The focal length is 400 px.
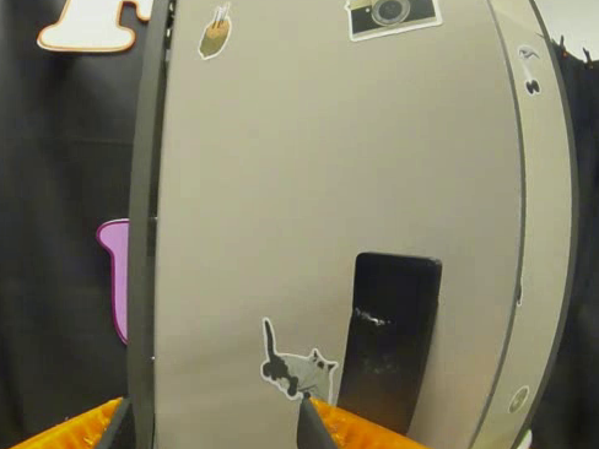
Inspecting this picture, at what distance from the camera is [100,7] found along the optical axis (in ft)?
1.733

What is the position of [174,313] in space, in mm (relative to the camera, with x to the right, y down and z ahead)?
(-89, 74, 269)

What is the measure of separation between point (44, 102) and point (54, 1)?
9.27 inches

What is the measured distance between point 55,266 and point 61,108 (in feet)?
1.005

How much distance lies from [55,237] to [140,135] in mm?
402

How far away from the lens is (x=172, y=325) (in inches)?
10.67

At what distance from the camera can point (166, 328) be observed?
0.276 m

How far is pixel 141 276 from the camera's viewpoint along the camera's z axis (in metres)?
0.279

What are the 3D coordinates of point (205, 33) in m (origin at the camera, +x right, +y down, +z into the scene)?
(-0.063, -0.165, 0.259)

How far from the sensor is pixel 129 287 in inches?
10.96

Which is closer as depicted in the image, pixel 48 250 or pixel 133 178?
pixel 133 178

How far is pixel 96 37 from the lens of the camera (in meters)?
0.531

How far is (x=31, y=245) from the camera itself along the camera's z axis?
0.535 metres

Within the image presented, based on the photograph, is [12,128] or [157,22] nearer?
[157,22]

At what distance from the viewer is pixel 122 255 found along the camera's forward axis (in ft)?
1.952

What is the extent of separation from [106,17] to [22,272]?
52.8cm

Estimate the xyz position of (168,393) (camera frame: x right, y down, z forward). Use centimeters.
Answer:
(-9.9, 15.4, 27.5)

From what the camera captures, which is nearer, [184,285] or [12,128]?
[184,285]

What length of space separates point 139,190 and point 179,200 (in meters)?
0.039

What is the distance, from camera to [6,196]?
51.0 centimetres

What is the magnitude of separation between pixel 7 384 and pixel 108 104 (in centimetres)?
59.8
